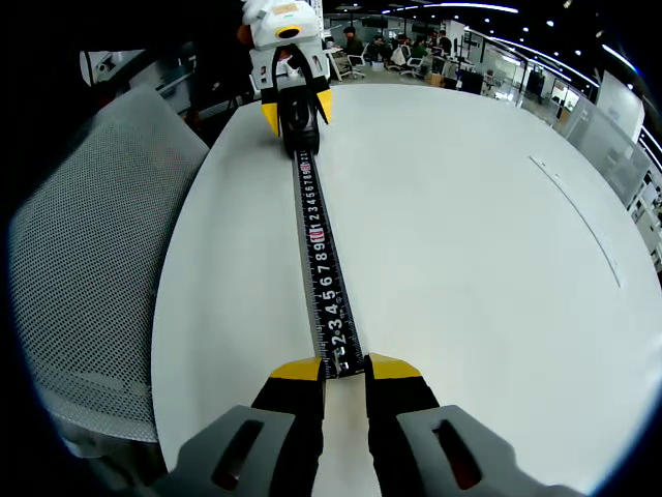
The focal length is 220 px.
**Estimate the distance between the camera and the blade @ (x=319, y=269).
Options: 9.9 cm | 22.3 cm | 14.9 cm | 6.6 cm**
14.9 cm

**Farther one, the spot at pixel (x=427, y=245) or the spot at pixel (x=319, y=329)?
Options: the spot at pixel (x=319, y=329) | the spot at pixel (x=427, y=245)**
the spot at pixel (x=427, y=245)

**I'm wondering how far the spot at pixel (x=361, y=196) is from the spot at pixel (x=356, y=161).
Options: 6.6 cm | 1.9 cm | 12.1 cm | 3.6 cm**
6.6 cm

